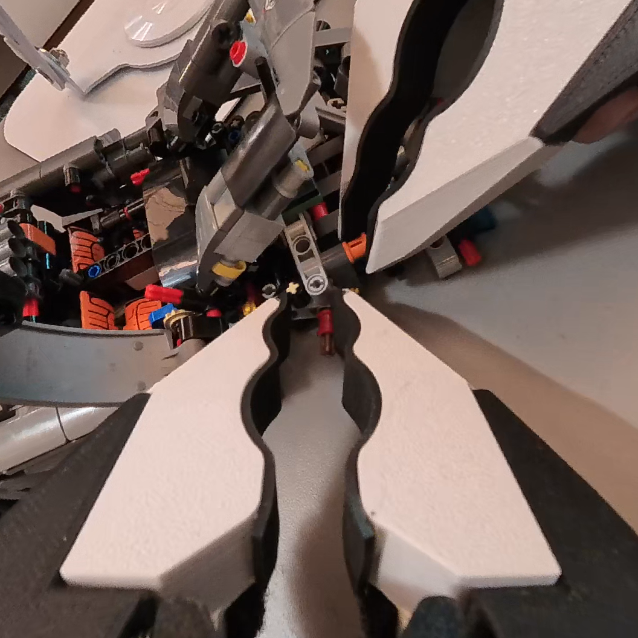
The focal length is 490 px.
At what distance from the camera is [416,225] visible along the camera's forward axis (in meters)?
0.13

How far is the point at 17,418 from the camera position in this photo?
0.14 meters

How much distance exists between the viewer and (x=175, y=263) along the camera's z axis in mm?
154

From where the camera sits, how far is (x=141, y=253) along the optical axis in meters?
0.17

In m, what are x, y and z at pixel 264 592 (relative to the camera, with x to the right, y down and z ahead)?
(-0.017, 0.085, 0.146)

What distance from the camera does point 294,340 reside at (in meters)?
0.18

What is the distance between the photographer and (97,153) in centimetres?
19.2

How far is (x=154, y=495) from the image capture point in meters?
0.07

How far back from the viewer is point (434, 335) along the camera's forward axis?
0.531 feet

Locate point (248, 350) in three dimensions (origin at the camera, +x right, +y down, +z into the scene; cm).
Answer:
(-1.6, 0.7, 10.6)

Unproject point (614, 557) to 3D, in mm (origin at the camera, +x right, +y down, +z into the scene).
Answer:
(39, 32, 63)

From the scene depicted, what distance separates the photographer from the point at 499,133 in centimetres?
10.7
